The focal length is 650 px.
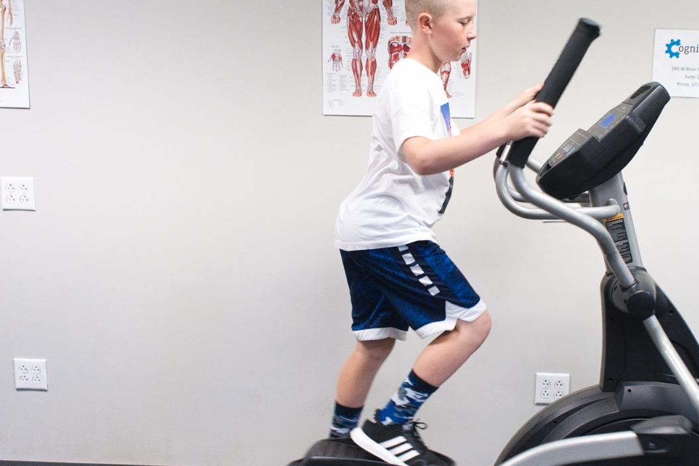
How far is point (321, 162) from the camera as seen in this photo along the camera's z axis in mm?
2086

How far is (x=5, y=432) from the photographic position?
2380mm

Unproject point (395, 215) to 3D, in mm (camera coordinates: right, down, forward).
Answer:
(120, -43, 1598)

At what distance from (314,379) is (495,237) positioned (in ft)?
2.45

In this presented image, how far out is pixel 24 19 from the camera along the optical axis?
2.21 meters

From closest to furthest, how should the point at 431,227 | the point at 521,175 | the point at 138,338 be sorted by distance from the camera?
the point at 521,175, the point at 431,227, the point at 138,338

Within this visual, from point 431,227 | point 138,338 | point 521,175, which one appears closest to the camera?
point 521,175

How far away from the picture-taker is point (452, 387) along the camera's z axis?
208 cm

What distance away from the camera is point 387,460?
1.50m

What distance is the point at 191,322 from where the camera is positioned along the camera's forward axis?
87.6 inches

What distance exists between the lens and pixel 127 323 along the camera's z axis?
227 centimetres

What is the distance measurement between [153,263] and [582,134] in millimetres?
1456

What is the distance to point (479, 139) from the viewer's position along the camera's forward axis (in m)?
1.36

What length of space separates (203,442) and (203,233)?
27.5 inches

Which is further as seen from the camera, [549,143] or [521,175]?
[549,143]

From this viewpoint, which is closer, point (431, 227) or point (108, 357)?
point (431, 227)

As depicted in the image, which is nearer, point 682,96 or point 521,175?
point 521,175

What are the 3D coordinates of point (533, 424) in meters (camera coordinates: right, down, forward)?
(0.45, 0.46, 1.52)

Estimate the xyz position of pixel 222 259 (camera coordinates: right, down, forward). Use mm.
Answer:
(-388, 86, 2182)

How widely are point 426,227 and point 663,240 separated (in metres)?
0.83

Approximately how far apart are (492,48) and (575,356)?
998mm

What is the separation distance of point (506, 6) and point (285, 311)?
117cm

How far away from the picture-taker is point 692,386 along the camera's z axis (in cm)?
132
